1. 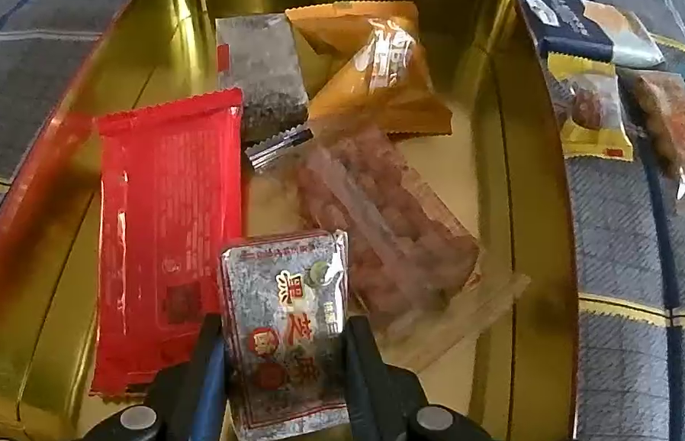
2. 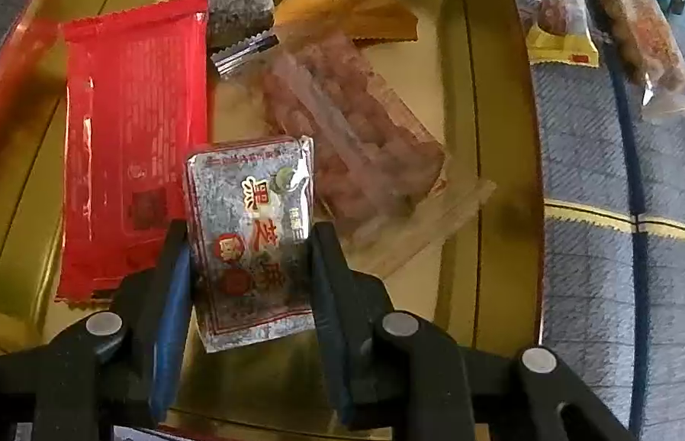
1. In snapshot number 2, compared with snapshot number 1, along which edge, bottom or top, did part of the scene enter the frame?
bottom
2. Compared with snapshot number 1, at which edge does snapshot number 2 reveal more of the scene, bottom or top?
bottom
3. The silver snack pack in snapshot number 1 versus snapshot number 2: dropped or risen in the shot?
dropped
